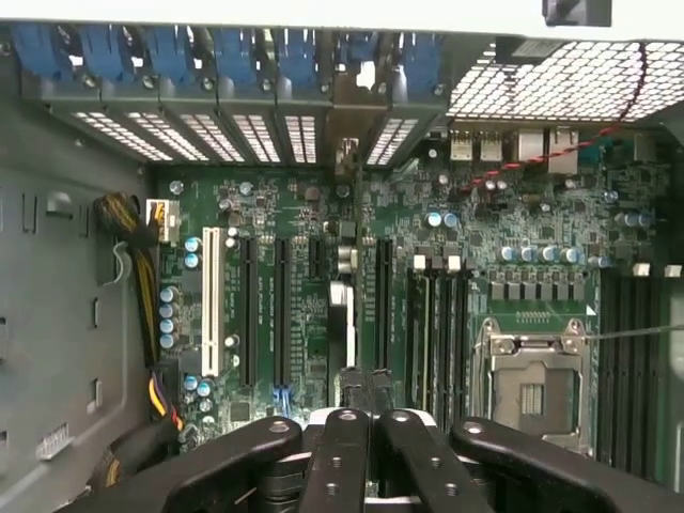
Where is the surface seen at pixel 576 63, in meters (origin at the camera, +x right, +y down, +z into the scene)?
(0.088, -0.074, 0.156)

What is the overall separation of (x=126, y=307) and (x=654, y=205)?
1.059ft

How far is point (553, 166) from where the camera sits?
231 mm

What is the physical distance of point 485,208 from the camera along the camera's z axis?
9.80 inches

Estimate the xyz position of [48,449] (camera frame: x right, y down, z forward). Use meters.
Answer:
(-0.113, 0.073, 0.161)

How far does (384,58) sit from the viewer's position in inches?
5.73

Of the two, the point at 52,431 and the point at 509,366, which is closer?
the point at 52,431

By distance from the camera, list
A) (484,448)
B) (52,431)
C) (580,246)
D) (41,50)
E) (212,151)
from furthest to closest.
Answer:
1. (580,246)
2. (212,151)
3. (52,431)
4. (41,50)
5. (484,448)

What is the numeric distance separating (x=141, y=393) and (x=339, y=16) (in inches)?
8.85

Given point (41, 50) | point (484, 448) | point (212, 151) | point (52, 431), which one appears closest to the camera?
point (484, 448)

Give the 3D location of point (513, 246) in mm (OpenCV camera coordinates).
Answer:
(107, -10, 260)

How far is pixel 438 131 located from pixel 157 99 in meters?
0.146

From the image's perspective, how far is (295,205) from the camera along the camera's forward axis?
0.254m

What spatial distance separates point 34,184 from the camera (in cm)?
15.2

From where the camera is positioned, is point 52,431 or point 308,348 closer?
point 52,431

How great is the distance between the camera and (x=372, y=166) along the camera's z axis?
9.76 inches

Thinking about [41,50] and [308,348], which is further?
[308,348]

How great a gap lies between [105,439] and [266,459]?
15.3cm

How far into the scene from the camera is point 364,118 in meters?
0.160

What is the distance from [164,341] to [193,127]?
0.130m

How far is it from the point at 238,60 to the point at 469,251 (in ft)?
0.587

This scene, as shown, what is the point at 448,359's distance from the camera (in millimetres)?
257

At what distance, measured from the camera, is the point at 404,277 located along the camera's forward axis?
10.10 inches
